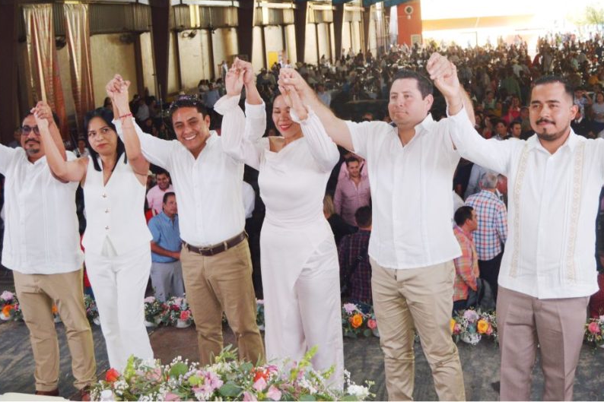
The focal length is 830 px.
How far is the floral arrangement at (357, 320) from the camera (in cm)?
464.5
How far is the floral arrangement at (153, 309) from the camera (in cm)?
487.1
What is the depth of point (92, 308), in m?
4.48
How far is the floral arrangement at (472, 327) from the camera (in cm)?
435.2
